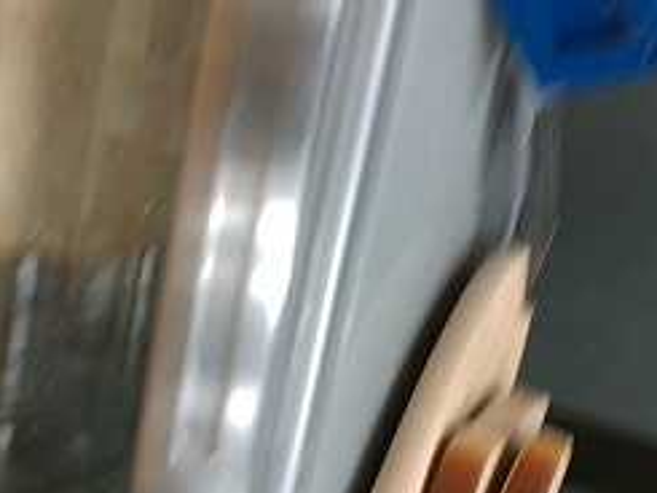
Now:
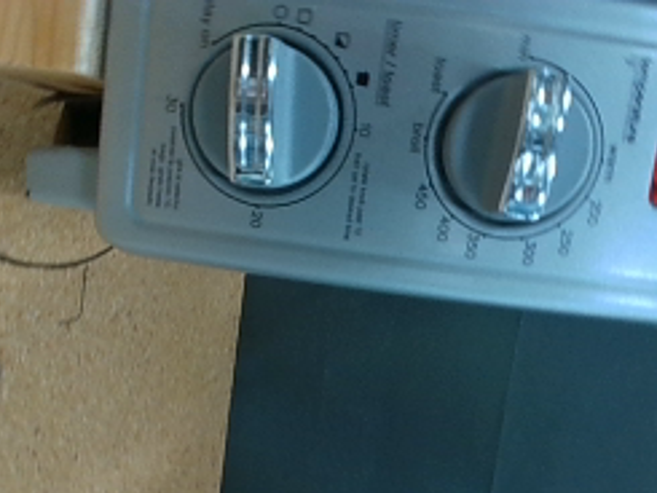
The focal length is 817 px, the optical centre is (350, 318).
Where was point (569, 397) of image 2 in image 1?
out of view
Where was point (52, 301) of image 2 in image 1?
out of view
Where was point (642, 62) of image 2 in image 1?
out of view
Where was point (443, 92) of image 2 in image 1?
out of view
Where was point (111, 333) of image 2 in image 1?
out of view
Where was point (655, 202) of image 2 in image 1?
out of view
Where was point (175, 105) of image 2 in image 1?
out of view
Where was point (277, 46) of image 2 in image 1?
out of view
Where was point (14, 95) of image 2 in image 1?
out of view
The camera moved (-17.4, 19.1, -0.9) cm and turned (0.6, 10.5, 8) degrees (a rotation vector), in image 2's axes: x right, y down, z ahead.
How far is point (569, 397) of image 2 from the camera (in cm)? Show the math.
Same point in image 1: out of view, so can't triangulate
Depth by eye: about 54.0 cm
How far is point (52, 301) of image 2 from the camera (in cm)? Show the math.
Same point in image 1: out of view, so can't triangulate
Depth by eye: about 33.7 cm
